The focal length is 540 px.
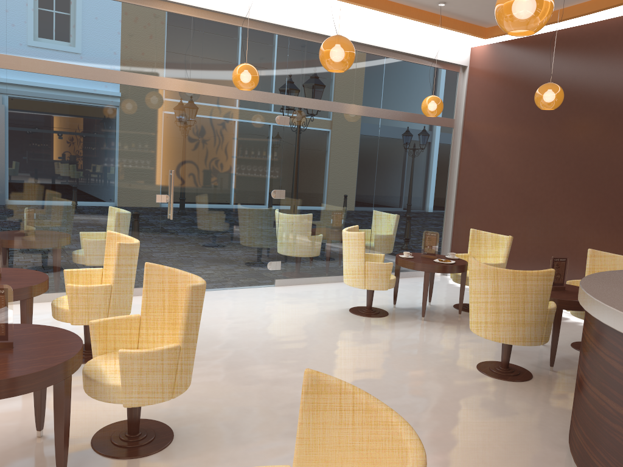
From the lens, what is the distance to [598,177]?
691cm

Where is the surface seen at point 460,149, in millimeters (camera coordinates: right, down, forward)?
(2488, -1404, 8987)

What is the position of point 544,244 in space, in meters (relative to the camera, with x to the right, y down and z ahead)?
(3.30, 0.16, 7.64)

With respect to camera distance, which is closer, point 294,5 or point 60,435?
point 60,435

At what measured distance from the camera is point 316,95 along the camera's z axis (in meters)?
7.52

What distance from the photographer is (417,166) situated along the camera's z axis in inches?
341

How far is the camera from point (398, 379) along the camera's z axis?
177 inches

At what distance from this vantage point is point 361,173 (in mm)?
8103

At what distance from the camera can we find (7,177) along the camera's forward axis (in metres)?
5.71

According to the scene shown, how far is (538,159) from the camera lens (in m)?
7.73

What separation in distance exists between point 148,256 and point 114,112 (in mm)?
1735

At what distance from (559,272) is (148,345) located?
387cm

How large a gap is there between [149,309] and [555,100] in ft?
15.4

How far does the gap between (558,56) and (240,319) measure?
5.59 metres

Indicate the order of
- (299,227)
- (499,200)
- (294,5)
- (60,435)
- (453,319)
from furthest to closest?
1. (499,200)
2. (299,227)
3. (294,5)
4. (453,319)
5. (60,435)

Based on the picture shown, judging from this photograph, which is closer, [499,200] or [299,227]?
[299,227]

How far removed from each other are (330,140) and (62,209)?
3.65 meters

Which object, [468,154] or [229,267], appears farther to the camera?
[468,154]

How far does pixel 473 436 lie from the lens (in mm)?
3587

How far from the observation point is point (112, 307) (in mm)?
4339

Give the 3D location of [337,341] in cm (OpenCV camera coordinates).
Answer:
(26, 108, 538)

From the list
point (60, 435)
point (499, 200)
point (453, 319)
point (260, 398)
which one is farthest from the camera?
point (499, 200)

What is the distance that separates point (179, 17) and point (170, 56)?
18.5 inches
